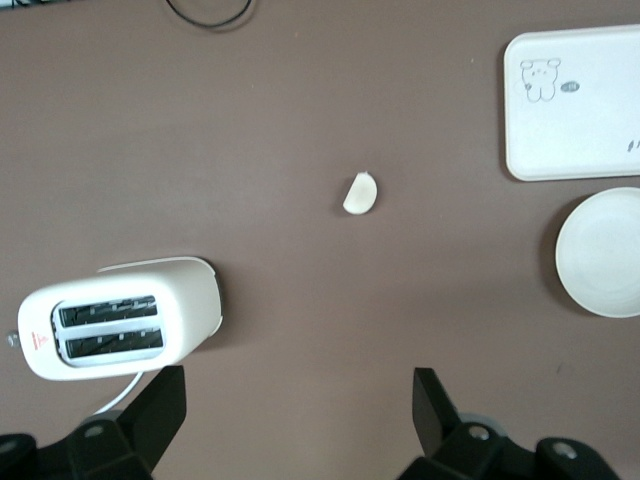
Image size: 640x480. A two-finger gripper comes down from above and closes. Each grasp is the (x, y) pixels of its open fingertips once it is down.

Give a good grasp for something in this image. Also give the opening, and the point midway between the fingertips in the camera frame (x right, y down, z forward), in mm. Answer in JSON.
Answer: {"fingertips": [[344, 187], [378, 204]], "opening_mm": 60, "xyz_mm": [61, -77, 612]}

